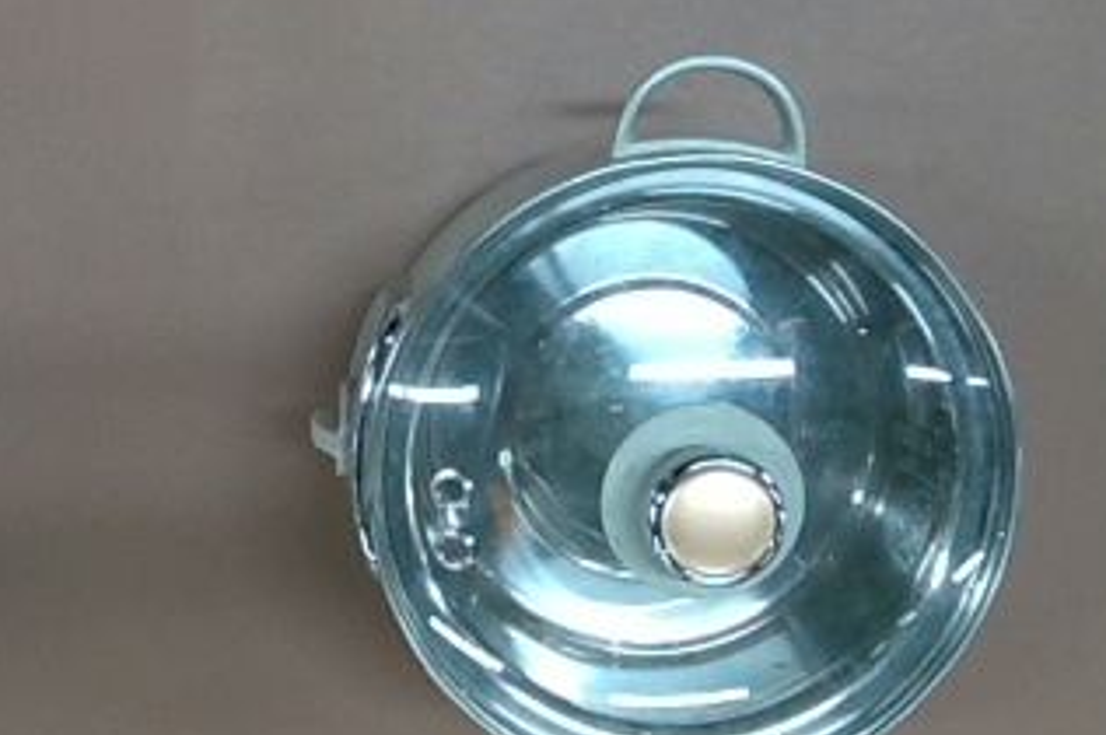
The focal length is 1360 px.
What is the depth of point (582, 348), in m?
0.582
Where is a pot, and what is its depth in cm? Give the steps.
Pixel: (673, 432)
Endpoints: (436, 676), (930, 252)
Span in pixels = √((930 − 436)² + (676 − 252)²) = 651 px
Real span ≈ 24.0 cm
Distance = focal length × real span / span in pixels = 1360 × 24.0 / 651 = 50.1 cm
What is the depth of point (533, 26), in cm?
61.0
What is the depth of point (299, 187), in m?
0.618
